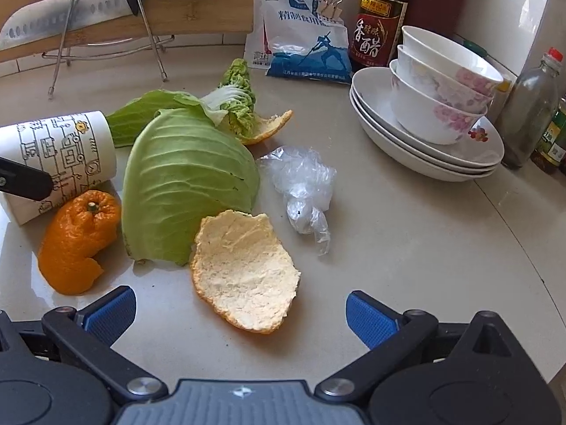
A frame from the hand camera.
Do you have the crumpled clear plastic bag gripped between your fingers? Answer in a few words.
No, it's on the counter
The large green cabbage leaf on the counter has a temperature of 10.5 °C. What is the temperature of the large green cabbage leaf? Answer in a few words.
10.5 °C
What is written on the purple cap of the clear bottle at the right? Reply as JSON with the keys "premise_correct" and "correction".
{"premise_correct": false, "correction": "The cap of the clear bottle is red, not purple."}
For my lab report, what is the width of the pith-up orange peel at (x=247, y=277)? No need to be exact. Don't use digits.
six centimetres
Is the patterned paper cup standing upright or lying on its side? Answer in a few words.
Lying on its side
